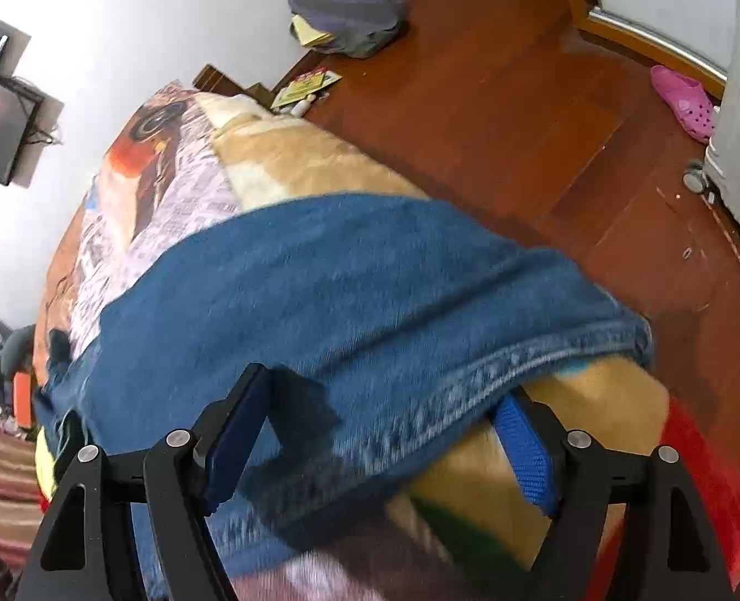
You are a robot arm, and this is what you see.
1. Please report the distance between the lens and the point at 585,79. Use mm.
The point at 585,79 sits about 545 millimeters away.
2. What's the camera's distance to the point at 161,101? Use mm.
About 516 millimeters from the camera.
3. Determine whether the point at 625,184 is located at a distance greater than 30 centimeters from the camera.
Yes.
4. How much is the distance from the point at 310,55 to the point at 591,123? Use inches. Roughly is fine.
Looks like 45 inches.
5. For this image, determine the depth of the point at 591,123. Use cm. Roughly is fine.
The point at 591,123 sits about 53 centimeters away.
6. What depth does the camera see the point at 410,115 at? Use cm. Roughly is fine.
Depth: 80 centimeters.
